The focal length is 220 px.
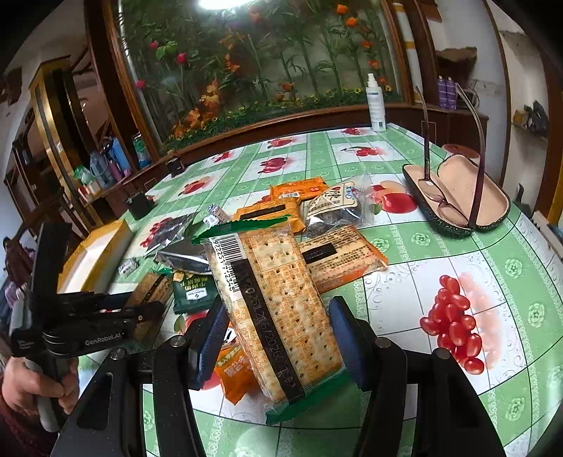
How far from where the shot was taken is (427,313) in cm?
13.8

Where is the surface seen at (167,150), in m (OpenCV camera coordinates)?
(-0.831, -0.691, 1.365)

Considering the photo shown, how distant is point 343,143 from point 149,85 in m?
1.499

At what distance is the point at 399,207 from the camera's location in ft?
0.796

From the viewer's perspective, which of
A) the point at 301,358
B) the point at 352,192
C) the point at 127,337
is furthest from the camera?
the point at 352,192

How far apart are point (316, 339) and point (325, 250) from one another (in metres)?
0.103

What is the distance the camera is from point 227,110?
1.201 metres

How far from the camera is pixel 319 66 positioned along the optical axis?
3.248 ft

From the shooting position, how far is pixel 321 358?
0.100 m

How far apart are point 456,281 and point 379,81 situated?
1417mm

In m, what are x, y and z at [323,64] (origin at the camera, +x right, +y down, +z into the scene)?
(0.281, -1.102, 0.976)

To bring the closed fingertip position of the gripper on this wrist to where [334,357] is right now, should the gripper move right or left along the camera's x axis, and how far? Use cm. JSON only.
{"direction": "right", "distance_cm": 2.9}

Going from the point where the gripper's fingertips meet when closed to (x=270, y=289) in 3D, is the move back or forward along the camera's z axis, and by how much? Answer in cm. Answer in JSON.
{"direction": "back", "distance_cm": 2.2}

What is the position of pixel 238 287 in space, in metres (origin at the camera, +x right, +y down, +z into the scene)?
(-0.019, 0.022, 0.102)

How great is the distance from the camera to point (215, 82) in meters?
1.053

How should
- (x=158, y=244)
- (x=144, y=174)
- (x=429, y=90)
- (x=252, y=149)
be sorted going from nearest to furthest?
1. (x=158, y=244)
2. (x=252, y=149)
3. (x=429, y=90)
4. (x=144, y=174)

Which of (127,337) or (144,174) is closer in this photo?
(127,337)

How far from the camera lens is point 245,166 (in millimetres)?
515

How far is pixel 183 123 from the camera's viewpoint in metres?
1.238

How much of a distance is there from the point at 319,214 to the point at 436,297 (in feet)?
0.487

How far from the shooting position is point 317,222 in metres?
0.235

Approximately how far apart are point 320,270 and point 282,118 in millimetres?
1240

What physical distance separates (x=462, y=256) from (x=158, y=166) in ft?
5.694

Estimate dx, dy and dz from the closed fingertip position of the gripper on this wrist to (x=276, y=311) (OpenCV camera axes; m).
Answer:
(-0.002, -0.002, -0.026)

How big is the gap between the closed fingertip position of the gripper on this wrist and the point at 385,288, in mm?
100

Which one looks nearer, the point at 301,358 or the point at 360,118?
the point at 301,358

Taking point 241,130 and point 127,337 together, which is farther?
point 241,130
